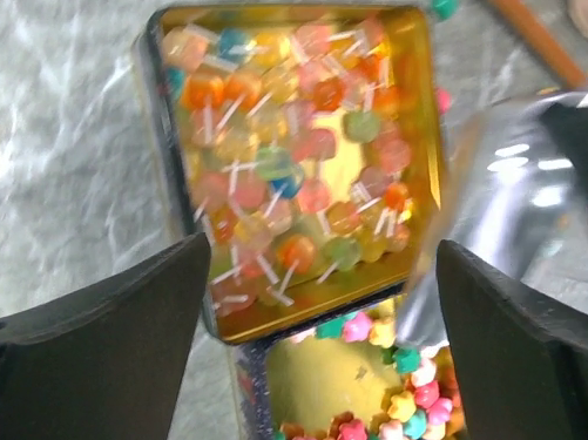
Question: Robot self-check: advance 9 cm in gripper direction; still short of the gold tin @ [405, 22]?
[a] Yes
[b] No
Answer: a

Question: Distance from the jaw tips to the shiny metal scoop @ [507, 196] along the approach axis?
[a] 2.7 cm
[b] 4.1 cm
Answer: a

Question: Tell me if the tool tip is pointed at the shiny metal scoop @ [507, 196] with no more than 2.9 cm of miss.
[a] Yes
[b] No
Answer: b

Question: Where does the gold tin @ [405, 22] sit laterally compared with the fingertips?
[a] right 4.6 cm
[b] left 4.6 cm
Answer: a

